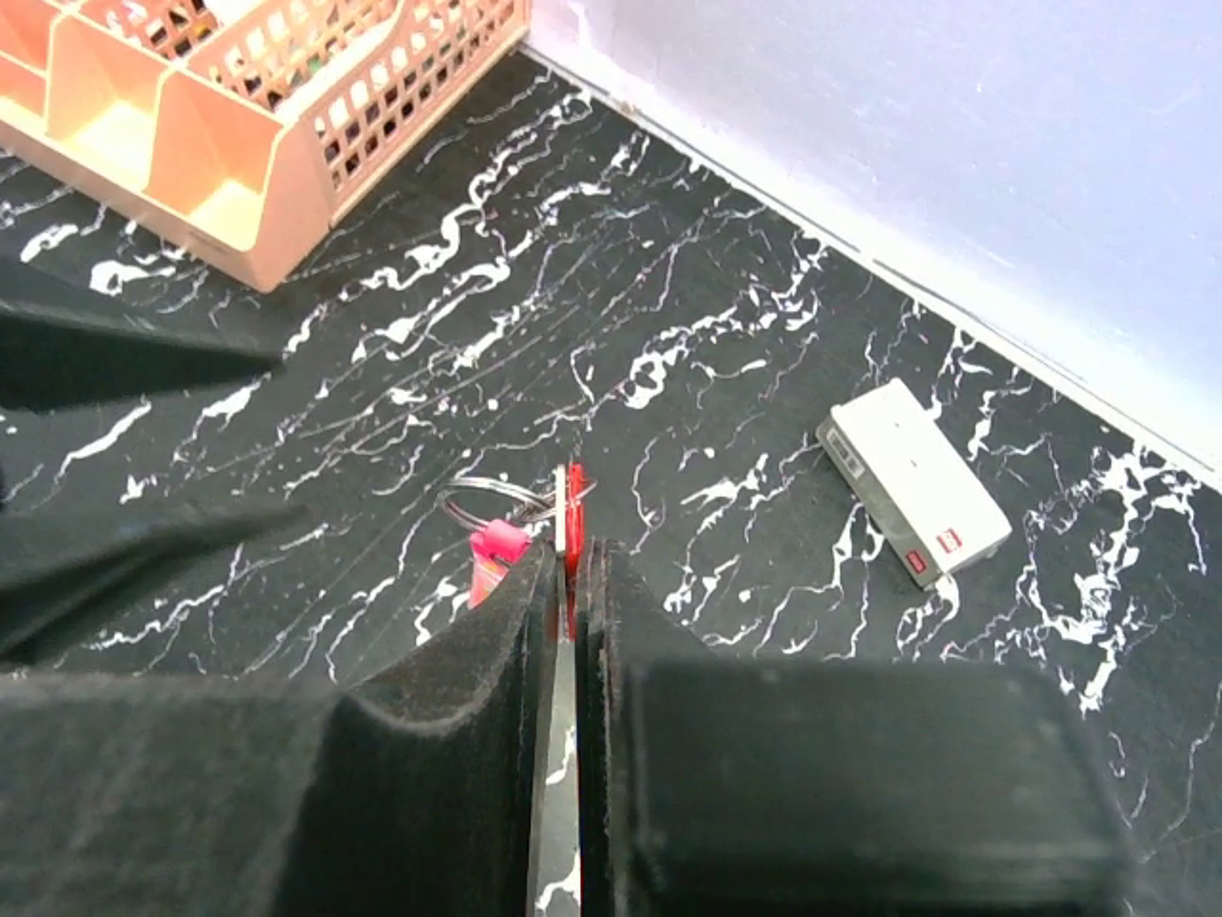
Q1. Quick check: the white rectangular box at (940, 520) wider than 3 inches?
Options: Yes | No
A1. No

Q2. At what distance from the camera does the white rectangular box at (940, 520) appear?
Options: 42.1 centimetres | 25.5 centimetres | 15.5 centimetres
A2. 42.1 centimetres

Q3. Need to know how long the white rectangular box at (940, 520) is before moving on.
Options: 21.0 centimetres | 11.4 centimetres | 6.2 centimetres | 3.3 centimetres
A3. 11.4 centimetres

